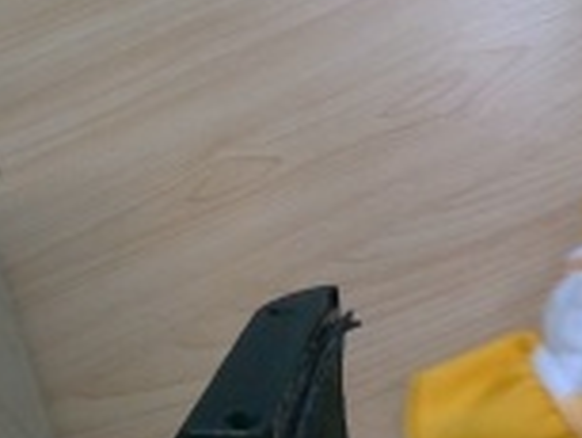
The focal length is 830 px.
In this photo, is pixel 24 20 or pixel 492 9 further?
pixel 24 20

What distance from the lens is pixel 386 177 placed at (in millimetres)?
267

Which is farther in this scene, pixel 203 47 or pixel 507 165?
pixel 203 47

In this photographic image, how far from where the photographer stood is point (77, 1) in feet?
1.205

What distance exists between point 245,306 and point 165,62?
0.405ft

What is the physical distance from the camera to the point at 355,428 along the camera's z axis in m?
0.210

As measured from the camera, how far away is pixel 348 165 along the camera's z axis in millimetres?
274

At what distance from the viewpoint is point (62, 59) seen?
0.342 metres

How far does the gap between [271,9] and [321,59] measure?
39 millimetres

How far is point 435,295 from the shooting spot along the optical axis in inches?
9.13

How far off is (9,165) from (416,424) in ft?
0.596

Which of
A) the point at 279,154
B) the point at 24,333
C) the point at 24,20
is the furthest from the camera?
the point at 24,20

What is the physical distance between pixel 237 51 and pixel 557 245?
149 millimetres

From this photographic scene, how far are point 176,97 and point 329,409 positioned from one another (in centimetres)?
23.6

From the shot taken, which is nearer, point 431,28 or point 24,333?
point 24,333

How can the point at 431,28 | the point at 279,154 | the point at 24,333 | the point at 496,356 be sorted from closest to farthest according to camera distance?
1. the point at 496,356
2. the point at 24,333
3. the point at 279,154
4. the point at 431,28

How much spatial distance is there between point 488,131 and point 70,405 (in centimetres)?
15.3

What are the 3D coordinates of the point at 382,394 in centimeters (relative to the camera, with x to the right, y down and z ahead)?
(2.4, 4.6, 21.5)

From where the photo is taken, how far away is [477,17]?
312 mm

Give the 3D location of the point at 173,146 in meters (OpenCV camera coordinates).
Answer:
(-0.038, -0.024, 0.296)

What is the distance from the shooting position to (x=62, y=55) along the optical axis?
344mm

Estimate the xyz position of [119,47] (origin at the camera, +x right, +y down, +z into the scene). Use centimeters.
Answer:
(-6.3, -6.5, 34.1)

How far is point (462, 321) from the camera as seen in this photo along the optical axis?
22.4 centimetres
